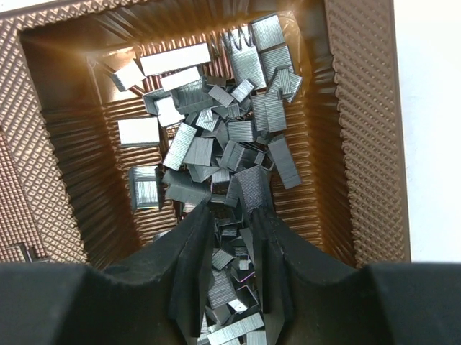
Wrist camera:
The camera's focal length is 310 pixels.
Distance from the claw tips to the brown tray at (34, 163) is estimated at 8.3 cm.
